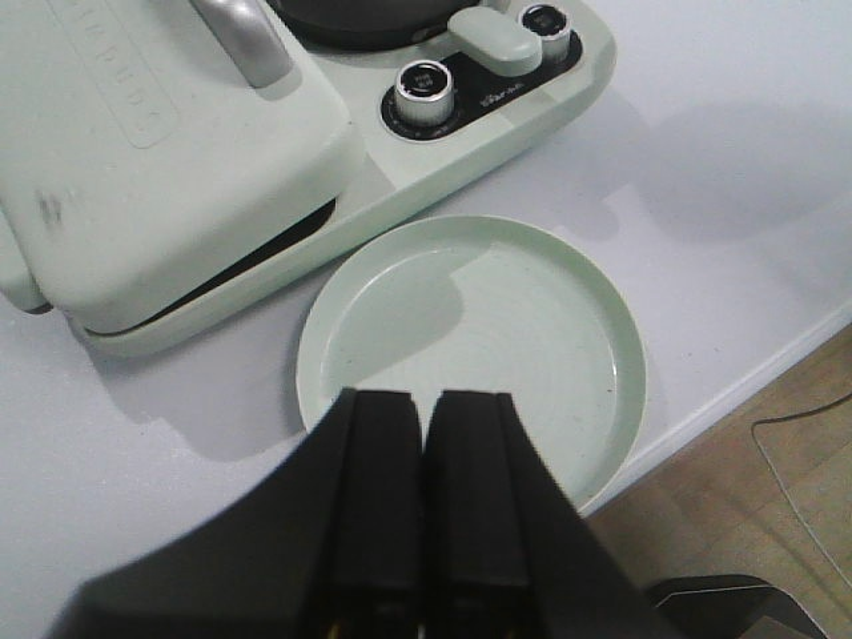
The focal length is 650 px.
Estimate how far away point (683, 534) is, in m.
1.04
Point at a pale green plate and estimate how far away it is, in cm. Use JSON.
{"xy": [477, 302], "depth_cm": 37.7}
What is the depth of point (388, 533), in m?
0.08
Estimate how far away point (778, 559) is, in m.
1.02
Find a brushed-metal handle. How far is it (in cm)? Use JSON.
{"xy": [244, 29], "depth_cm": 28.8}
